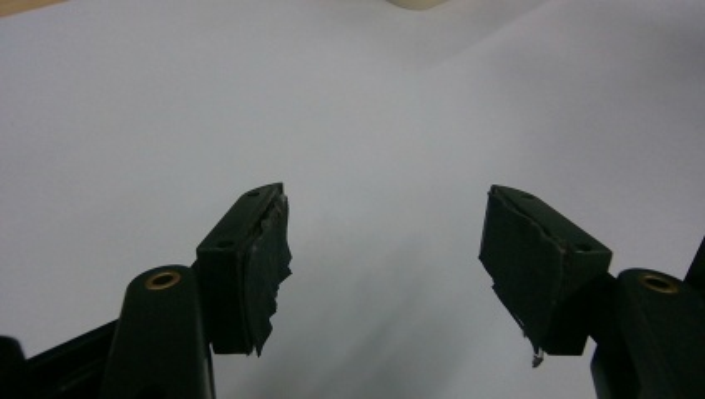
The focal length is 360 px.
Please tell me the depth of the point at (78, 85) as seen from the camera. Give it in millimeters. about 259 millimeters
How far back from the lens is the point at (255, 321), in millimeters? about 75 millimeters
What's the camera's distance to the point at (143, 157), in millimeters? about 222 millimeters
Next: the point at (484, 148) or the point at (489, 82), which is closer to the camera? the point at (484, 148)
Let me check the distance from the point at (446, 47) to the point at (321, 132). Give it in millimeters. about 161 millimeters
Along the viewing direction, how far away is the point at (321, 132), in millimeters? about 246 millimeters
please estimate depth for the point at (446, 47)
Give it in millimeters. about 325 millimeters
